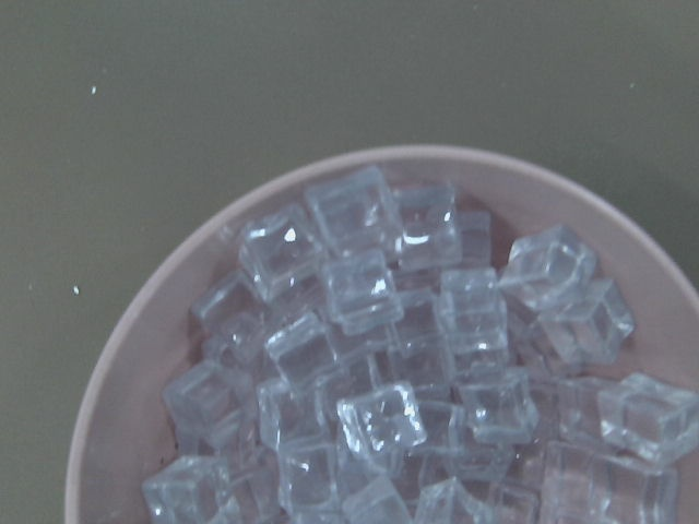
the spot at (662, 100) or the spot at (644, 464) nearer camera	spot at (644, 464)
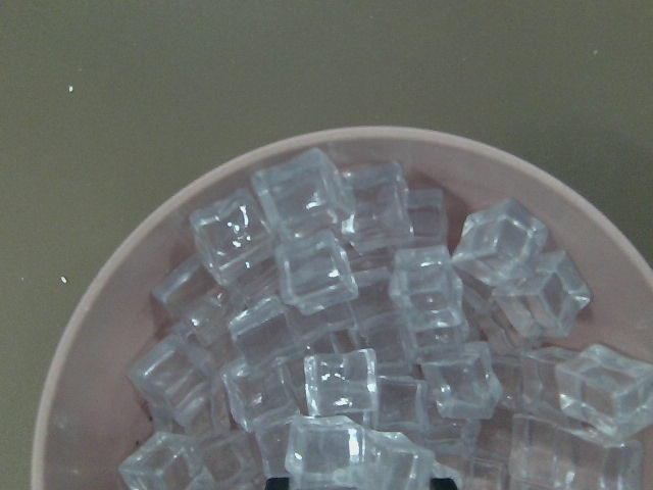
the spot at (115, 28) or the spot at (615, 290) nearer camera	spot at (615, 290)
